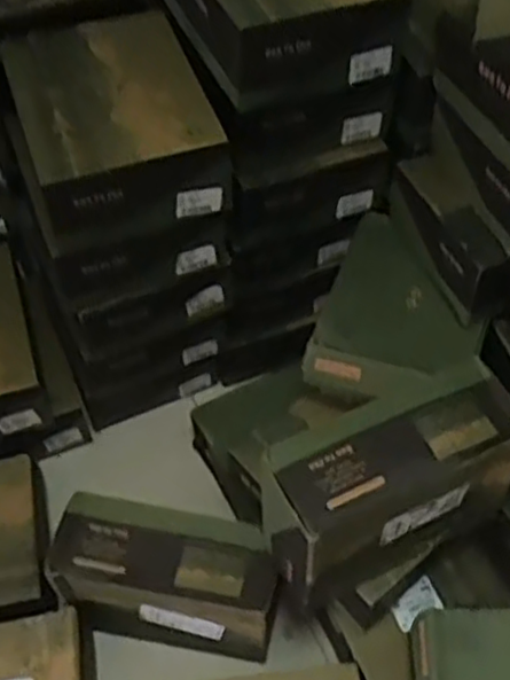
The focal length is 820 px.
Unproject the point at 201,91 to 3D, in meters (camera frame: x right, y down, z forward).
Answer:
(-0.075, -0.350, 1.161)

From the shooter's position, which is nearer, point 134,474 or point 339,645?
point 339,645

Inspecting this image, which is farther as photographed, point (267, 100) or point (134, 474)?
point (134, 474)

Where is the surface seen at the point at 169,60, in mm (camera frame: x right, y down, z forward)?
(-125, -409, 1210)

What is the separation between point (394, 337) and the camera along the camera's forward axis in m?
1.310

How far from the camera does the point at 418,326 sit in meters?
1.287

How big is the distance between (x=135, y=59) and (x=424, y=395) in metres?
0.648

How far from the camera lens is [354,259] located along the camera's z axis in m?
1.367

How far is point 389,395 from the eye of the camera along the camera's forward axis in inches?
47.74

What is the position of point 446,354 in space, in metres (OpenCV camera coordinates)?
(0.301, 0.023, 1.272)

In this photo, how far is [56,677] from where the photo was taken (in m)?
1.195

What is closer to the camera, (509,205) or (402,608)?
(509,205)

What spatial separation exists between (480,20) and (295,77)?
0.828ft

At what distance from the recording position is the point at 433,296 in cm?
127.0

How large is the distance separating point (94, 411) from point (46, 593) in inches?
13.65

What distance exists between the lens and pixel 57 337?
5.039ft

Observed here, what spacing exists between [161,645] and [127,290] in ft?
1.901

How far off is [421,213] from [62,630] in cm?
82.9

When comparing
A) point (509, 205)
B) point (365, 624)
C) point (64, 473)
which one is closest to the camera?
point (509, 205)

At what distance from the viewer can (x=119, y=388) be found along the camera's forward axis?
1.450m

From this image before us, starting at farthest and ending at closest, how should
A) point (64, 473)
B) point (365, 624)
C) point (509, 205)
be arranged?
point (64, 473) > point (365, 624) > point (509, 205)

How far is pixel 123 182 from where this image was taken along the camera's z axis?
108.7cm

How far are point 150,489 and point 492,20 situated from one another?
102.7 centimetres
